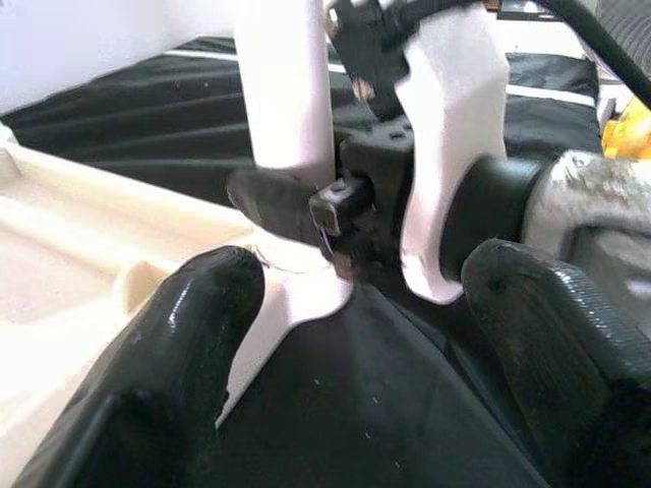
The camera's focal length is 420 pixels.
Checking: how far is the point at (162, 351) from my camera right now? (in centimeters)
6.0 centimeters
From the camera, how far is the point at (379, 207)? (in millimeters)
133 millimeters
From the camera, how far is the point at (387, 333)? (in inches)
8.8 inches
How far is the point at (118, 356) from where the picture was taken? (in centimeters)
6.0 centimeters
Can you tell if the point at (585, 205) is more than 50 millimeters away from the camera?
yes
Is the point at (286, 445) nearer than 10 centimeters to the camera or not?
no
